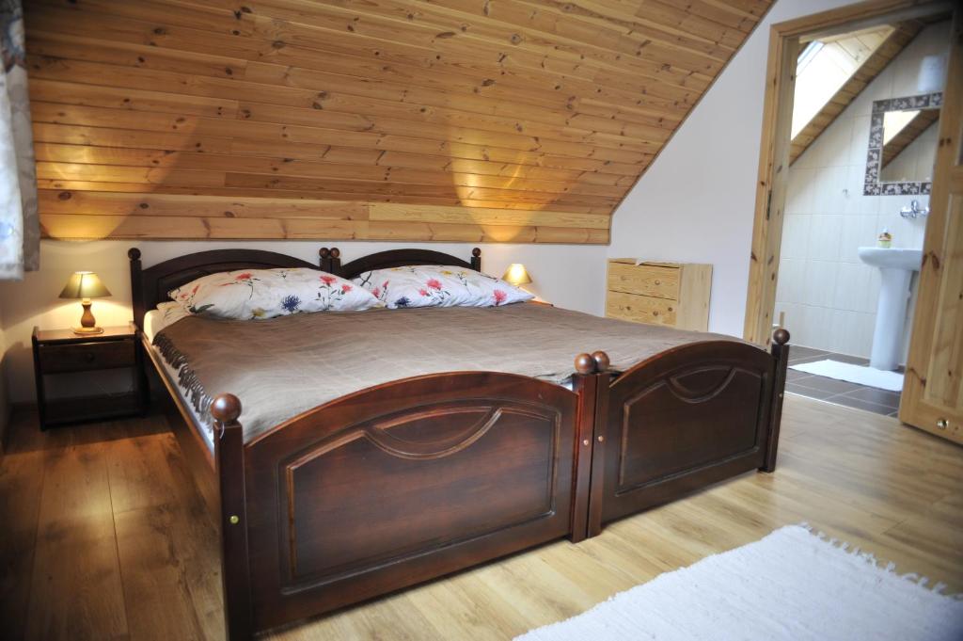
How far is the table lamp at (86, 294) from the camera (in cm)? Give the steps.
Endpoints: (84, 271), (84, 335)
Real size: about 30.4 cm
Size in the image = 335 - 271 = 64 px
Focal length: about 610 px
Distance from the camera = focal length * real size / size in the image = 610 * 30.4 / 64 = 289.8 cm
